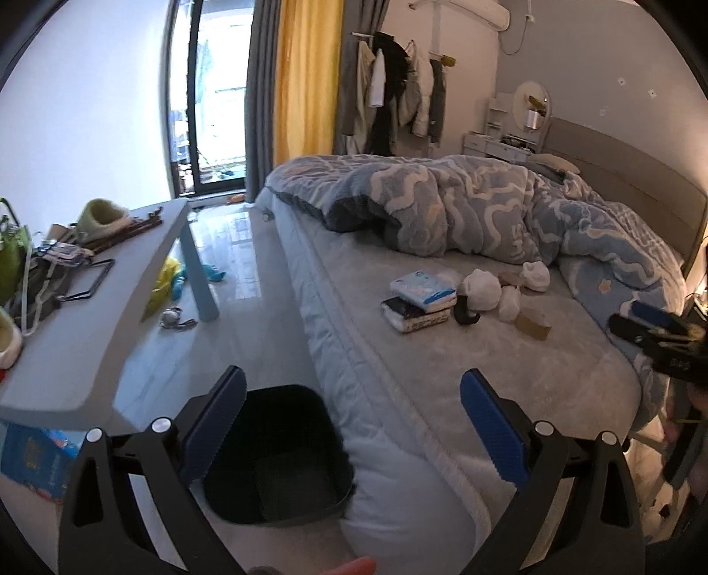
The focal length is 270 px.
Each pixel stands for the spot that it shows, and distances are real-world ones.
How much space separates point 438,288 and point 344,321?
131mm

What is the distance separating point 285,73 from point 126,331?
6.228 feet

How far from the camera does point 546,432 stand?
6.4 cm

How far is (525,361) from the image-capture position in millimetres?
271

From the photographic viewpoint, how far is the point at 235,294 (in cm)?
105.4

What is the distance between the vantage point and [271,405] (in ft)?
1.439

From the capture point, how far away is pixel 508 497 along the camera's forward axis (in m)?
0.155

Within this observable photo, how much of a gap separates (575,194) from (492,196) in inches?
53.22

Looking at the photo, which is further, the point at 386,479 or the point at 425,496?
the point at 386,479

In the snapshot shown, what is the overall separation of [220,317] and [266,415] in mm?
607

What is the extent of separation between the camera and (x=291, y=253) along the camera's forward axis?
74.1 cm

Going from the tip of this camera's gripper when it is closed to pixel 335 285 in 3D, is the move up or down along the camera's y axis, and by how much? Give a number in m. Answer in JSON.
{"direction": "up", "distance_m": 0.048}

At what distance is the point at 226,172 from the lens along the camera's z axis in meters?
2.032

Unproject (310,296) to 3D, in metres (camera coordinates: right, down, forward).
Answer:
(-0.079, 0.005, 0.521)

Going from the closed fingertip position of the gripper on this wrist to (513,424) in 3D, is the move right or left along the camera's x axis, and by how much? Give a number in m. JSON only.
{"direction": "right", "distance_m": 0.056}

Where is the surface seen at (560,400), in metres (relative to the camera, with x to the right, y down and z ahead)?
(0.237, 0.122, 0.222)

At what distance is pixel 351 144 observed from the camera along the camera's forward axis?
172.1 cm

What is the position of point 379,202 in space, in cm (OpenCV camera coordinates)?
(4.2, -14.0, 40.1)

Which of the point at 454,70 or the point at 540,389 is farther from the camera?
the point at 454,70

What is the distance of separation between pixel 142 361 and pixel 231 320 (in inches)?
15.14

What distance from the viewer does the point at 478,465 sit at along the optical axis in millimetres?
185

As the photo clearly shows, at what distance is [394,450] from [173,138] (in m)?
2.478

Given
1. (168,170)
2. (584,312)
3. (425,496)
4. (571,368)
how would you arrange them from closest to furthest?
(425,496), (571,368), (584,312), (168,170)

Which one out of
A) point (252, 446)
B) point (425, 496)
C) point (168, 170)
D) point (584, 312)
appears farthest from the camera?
point (168, 170)

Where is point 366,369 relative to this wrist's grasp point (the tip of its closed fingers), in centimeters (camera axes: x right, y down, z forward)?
(1.8, 5.5, 18.2)

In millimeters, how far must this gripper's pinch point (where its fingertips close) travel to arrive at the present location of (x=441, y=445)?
154

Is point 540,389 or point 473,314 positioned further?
point 473,314
